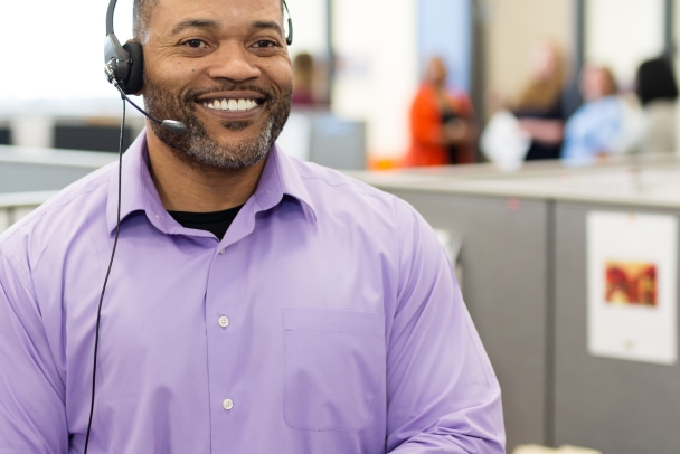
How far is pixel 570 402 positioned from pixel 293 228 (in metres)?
1.02

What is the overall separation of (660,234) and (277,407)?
100 cm

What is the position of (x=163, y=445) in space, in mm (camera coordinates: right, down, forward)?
(-177, 220, 1218)

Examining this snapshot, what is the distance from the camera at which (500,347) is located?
2.24 meters

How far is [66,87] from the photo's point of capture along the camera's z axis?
32.9ft

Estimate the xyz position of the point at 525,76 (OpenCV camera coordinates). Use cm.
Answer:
(127, -103, 812)

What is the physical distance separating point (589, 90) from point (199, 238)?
592cm

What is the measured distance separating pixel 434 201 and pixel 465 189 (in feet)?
0.31

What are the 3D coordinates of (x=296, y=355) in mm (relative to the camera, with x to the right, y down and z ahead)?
(-44, 131, 1227)

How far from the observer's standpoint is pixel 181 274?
1.24 meters

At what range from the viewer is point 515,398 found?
2.23 metres

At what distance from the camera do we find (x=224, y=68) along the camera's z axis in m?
1.23

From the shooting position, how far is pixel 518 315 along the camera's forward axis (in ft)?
7.24

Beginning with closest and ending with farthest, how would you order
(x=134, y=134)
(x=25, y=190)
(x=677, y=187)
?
(x=677, y=187) < (x=25, y=190) < (x=134, y=134)

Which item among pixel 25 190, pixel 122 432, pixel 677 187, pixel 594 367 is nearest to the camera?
pixel 122 432

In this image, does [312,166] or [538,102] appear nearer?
[312,166]

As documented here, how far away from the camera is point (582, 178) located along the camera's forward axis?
9.77 feet

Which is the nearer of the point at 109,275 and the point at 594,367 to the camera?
the point at 109,275

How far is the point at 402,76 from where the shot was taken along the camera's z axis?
8852 millimetres

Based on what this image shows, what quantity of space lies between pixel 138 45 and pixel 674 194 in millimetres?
2197

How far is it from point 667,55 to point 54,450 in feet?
21.9

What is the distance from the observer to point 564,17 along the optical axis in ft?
25.9

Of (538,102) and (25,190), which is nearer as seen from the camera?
(25,190)
